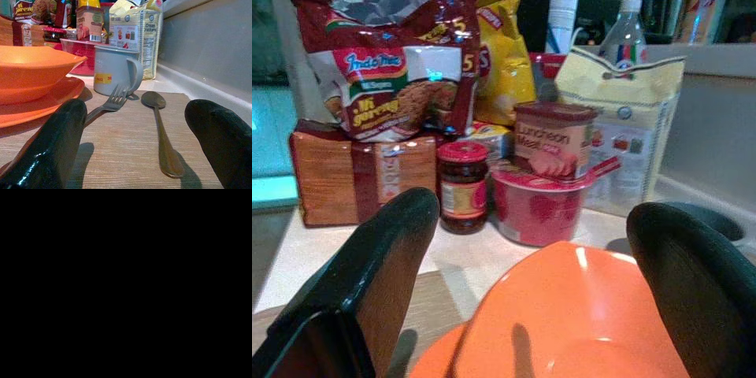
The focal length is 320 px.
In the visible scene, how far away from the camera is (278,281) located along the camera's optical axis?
0.994 feet

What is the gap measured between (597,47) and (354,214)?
1.405 feet

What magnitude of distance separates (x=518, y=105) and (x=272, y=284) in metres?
0.309

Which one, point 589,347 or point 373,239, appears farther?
point 589,347

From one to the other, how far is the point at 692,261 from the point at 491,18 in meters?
0.391

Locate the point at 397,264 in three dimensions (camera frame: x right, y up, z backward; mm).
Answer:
(-25, -17, -73)

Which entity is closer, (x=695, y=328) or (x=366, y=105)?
(x=695, y=328)

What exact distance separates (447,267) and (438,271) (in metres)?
0.011

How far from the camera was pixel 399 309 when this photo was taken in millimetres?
76

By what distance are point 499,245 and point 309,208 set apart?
23.0 centimetres

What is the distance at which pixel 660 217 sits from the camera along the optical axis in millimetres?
88

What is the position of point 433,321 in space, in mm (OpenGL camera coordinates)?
(-61, -109, -263)

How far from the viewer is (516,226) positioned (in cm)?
38.0

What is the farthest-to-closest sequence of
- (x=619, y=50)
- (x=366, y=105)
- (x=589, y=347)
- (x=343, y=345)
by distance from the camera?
1. (x=619, y=50)
2. (x=366, y=105)
3. (x=589, y=347)
4. (x=343, y=345)

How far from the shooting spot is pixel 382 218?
7.8cm

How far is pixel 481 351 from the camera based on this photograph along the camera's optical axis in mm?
180

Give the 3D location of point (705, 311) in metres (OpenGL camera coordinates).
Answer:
(0.043, -0.026, -0.069)

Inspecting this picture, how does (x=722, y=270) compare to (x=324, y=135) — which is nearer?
(x=722, y=270)

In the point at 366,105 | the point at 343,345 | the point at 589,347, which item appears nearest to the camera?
the point at 343,345

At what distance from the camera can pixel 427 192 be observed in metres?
0.100

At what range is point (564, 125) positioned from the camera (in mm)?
337

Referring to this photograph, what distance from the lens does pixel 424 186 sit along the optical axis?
40.0 cm

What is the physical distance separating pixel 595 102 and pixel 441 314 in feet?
1.017
